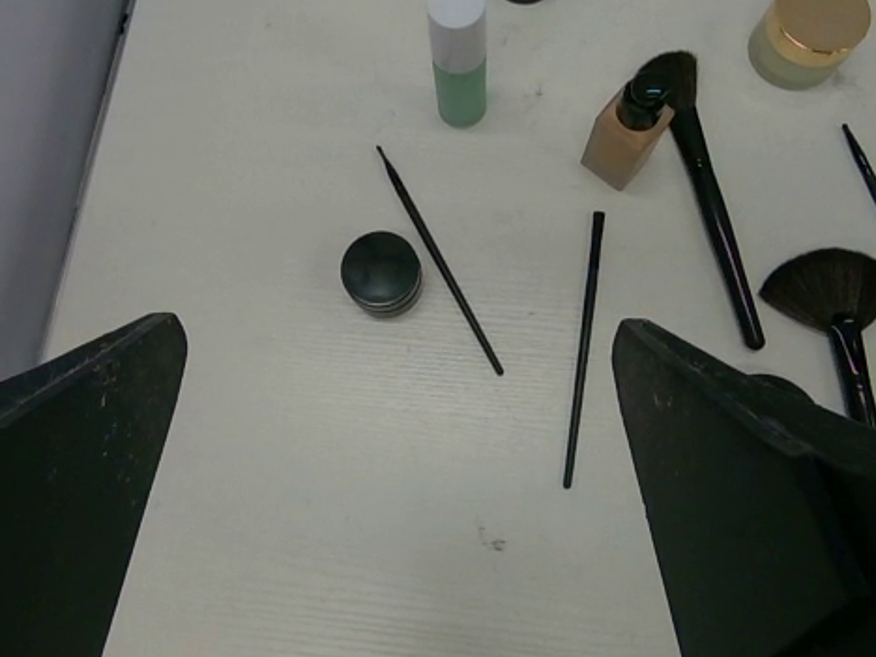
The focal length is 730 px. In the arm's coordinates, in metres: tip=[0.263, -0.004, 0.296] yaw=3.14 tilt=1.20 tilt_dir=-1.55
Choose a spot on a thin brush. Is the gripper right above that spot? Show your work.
Thin brush: pixel (438, 261)
Spot straight below the gripper: (442, 432)
Error right in the picture ≈ -0.002 m
Error up in the picture ≈ 0.100 m
Picture right, in the arm's axes = (cos(yaw), sin(yaw)) = (cos(3.14), sin(3.14)) = (-1.000, 0.002)
Picture up, in the arm's axes = (-sin(yaw), cos(yaw)) = (-0.002, -1.000)
Move = error right · picture right + error up · picture up = -0.002 · (-1.000, 0.002) + 0.100 · (-0.002, -1.000) = (0.002, -0.100) m
Target = tip + move = (0.263, -0.004) + (0.002, -0.100) = (0.265, -0.104) m
Length of the move = √(0.002² + (-0.100)²) = 0.100 m
Lined up (within 0.02 m)? 0.100 ≥ 0.02, so no
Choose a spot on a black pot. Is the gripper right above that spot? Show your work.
Black pot: pixel (380, 272)
Spot straight below the gripper: (442, 432)
Error right in the picture ≈ -0.034 m
Error up in the picture ≈ 0.086 m
Picture right, in the arm's axes = (cos(yaw), sin(yaw)) = (cos(3.14), sin(3.14)) = (-1.000, 0.002)
Picture up, in the arm's axes = (-sin(yaw), cos(yaw)) = (-0.002, -1.000)
Move = error right · picture right + error up · picture up = -0.034 · (-1.000, 0.002) + 0.086 · (-0.002, -1.000) = (0.034, -0.086) m
Target = tip + move = (0.263, -0.004) + (0.034, -0.086) = (0.297, -0.090) m
Length of the move = √(0.034² + (-0.086)²) = 0.092 m
Lined up (within 0.02 m)? 0.092 ≥ 0.02, so no
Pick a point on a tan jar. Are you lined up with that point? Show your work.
Tan jar: pixel (813, 25)
Spot straight below the gripper: (442, 432)
Error right in the picture ≈ 0.218 m
Error up in the picture ≈ 0.225 m
Picture right, in the arm's axes = (cos(yaw), sin(yaw)) = (cos(3.14), sin(3.14)) = (-1.000, 0.002)
Picture up, in the arm's axes = (-sin(yaw), cos(yaw)) = (-0.002, -1.000)
Move = error right · picture right + error up · picture up = 0.218 · (-1.000, 0.002) + 0.225 · (-0.002, -1.000) = (-0.218, -0.225) m
Target = tip + move = (0.263, -0.004) + (-0.218, -0.225) = (0.045, -0.229) m
Length of the move = √((-0.218)² + (-0.225)²) = 0.313 m
Lined up (within 0.02 m)? 0.313 ≥ 0.02, so no
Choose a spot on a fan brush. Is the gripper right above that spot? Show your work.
Fan brush: pixel (835, 294)
Spot straight below the gripper: (442, 432)
Error right in the picture ≈ 0.224 m
Error up in the picture ≈ 0.074 m
Picture right, in the arm's axes = (cos(yaw), sin(yaw)) = (cos(3.14), sin(3.14)) = (-1.000, 0.002)
Picture up, in the arm's axes = (-sin(yaw), cos(yaw)) = (-0.002, -1.000)
Move = error right · picture right + error up · picture up = 0.224 · (-1.000, 0.002) + 0.074 · (-0.002, -1.000) = (-0.224, -0.074) m
Target = tip + move = (0.263, -0.004) + (-0.224, -0.074) = (0.039, -0.078) m
Length of the move = √((-0.224)² + (-0.074)²) = 0.236 m
Lined up (within 0.02 m)? 0.236 ≥ 0.02, so no
